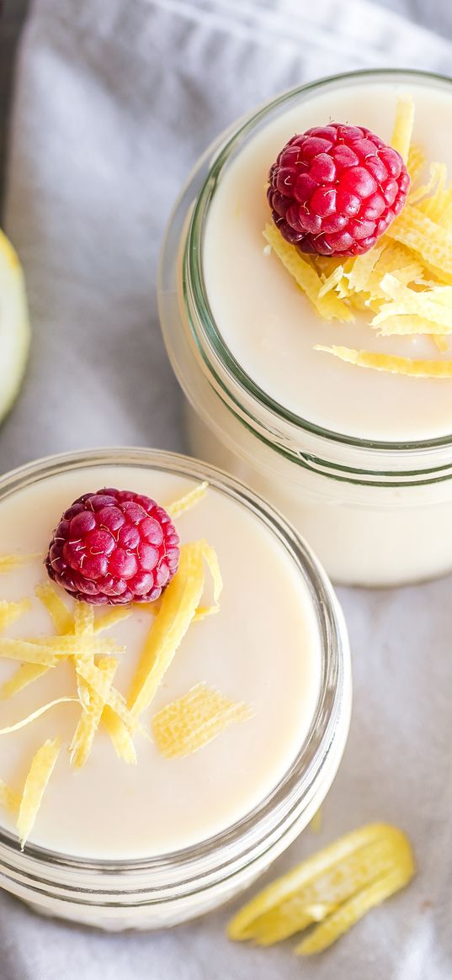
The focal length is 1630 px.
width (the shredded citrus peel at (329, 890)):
13 mm
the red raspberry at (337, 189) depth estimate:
230 mm
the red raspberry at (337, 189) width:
20 mm
